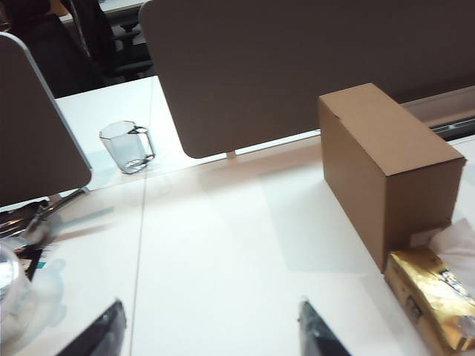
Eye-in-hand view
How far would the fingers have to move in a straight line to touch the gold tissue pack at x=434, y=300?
Roughly 359 mm.
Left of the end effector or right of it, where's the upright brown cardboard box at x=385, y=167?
Looks like right.
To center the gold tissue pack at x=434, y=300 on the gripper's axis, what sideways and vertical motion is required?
Shift 214 mm to the right and 213 mm down.
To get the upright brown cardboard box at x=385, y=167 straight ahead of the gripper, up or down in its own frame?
The gripper should go down.
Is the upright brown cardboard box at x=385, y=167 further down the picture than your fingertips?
No.
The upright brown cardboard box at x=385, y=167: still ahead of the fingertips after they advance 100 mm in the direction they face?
yes
